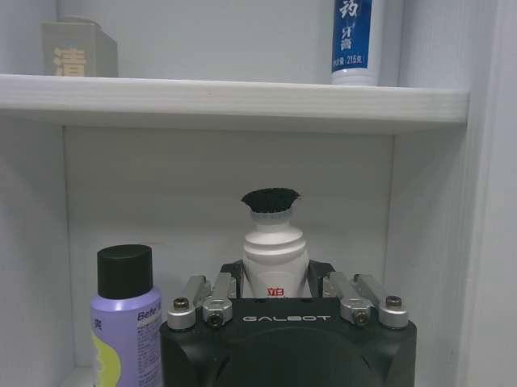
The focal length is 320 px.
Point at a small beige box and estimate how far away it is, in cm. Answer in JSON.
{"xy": [77, 48], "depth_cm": 19.0}
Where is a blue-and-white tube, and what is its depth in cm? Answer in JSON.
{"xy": [355, 36], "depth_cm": 21.6}
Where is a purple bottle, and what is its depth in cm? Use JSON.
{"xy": [125, 323], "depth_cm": 19.3}
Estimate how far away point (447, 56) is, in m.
0.183
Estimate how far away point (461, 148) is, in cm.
16.7
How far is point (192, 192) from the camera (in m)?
0.263
